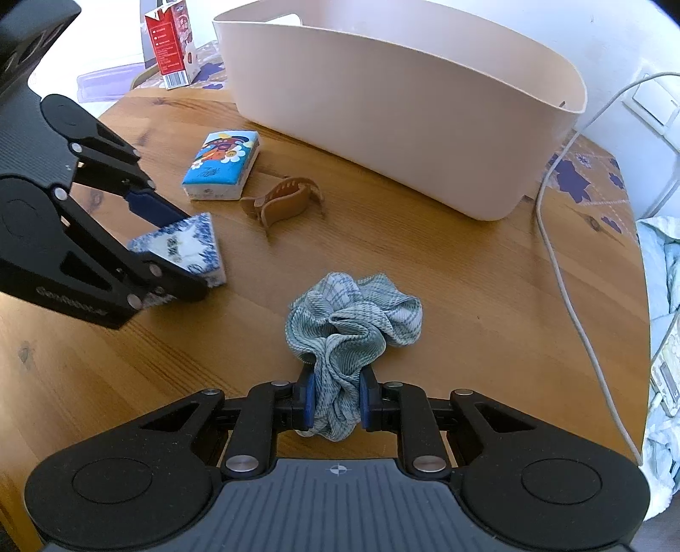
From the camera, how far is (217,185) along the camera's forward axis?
6.53 inches

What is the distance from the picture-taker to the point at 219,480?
46 mm

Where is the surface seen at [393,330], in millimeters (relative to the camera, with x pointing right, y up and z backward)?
(26, -21, -126)

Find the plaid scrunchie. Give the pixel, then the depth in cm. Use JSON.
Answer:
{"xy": [352, 322], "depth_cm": 11.9}

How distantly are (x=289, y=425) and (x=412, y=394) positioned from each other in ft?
0.16

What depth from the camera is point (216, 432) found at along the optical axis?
74 millimetres

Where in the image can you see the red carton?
(172, 42)

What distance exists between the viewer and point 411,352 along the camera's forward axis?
0.14 meters

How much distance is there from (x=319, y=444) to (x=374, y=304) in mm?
82

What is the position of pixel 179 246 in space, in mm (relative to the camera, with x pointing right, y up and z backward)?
(-103, 27, -144)

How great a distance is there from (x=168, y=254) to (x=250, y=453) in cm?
13.8

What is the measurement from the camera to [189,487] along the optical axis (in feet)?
0.13

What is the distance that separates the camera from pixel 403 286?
0.520 feet

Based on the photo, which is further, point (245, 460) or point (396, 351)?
point (396, 351)

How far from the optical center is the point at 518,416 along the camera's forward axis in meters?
0.07

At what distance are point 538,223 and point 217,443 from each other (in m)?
0.29

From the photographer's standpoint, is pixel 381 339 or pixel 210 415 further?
pixel 381 339

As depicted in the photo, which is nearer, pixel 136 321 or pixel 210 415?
pixel 210 415

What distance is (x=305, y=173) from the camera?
18.8cm
